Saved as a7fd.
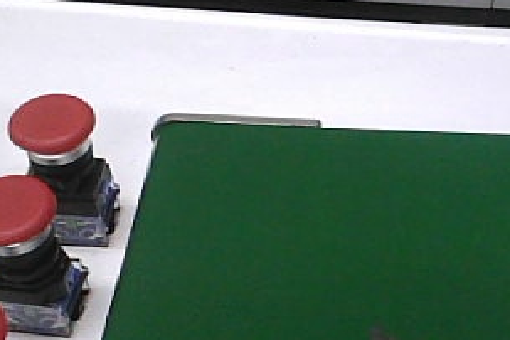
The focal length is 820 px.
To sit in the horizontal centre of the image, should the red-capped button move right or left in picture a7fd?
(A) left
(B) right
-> (B)
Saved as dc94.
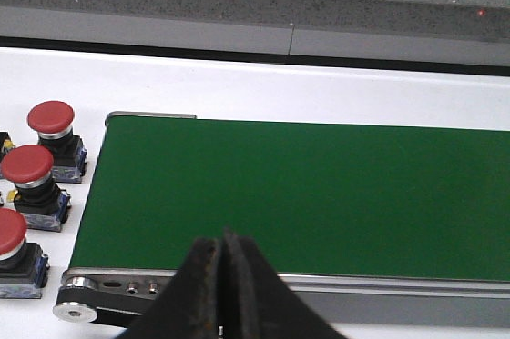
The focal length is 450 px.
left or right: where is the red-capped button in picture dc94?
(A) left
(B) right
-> (A)
